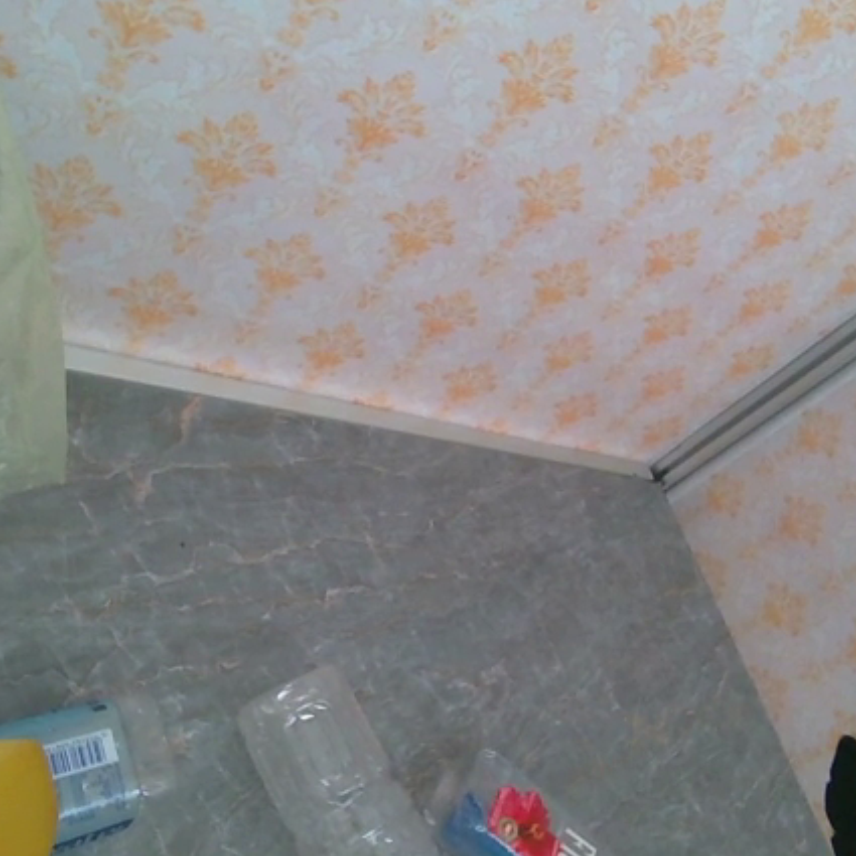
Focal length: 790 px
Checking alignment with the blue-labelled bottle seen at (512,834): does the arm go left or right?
It's right for the blue-labelled bottle seen at (512,834).
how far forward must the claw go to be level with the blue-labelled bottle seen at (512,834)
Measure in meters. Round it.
Close to 0.25 m.
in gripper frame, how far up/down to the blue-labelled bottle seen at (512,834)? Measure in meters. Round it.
Go 0.30 m down.
